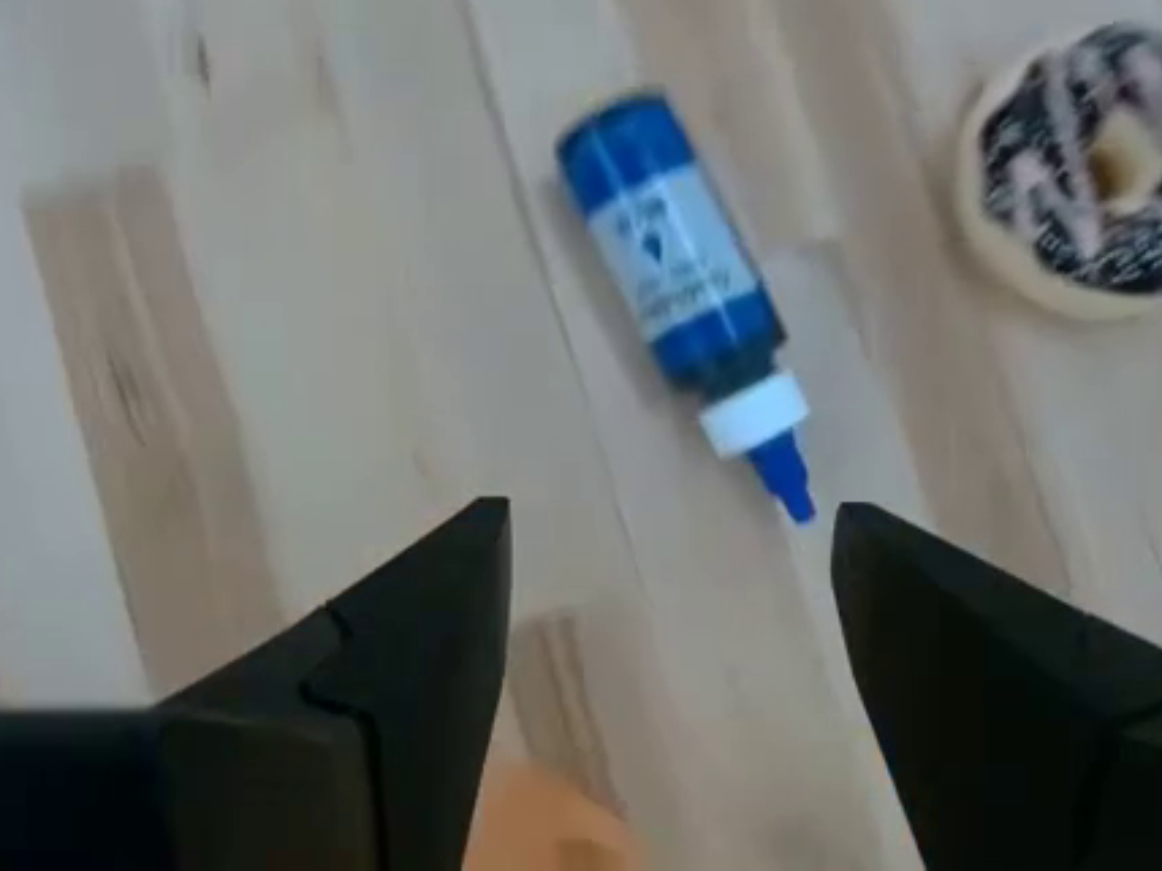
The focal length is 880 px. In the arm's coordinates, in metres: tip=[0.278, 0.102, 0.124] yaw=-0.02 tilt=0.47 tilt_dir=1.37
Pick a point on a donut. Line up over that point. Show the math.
Donut: pixel (1100, 147)
Where the gripper would land: (583, 505)
Offset right in the picture ≈ 0.145 m
Offset up in the picture ≈ 0.101 m
Picture right, in the arm's axes = (cos(yaw), sin(yaw)) = (cos(-0.02), sin(-0.02)) = (1.000, -0.020)
Picture up, in the arm's axes = (-sin(yaw), cos(yaw)) = (0.020, 1.000)
Move = offset right × picture right + offset up × picture up = 0.145 × (1.000, -0.020) + 0.101 × (0.020, 1.000) = (0.147, 0.098) m
Goal = tip + move = (0.278, 0.102) + (0.147, 0.098) = (0.425, 0.200) m
Length of the move = √(0.147² + 0.098²) = 0.177 m
Lined up already (within 0.02 m)? 0.177 ≥ 0.02, so no
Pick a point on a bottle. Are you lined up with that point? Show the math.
Bottle: pixel (642, 194)
Where the gripper would land: (583, 505)
Offset right in the picture ≈ 0.011 m
Offset up in the picture ≈ 0.079 m
Picture right, in the arm's axes = (cos(yaw), sin(yaw)) = (cos(-0.02), sin(-0.02)) = (1.000, -0.020)
Picture up, in the arm's axes = (-sin(yaw), cos(yaw)) = (0.020, 1.000)
Move = offset right × picture right + offset up × picture up = 0.011 × (1.000, -0.020) + 0.079 × (0.020, 1.000) = (0.013, 0.079) m
Goal = tip + move = (0.278, 0.102) + (0.013, 0.079) = (0.291, 0.181) m
Length of the move = √(0.013² + 0.079²) = 0.080 m
Lined up (within 0.02 m)? 0.080 ≥ 0.02, so no
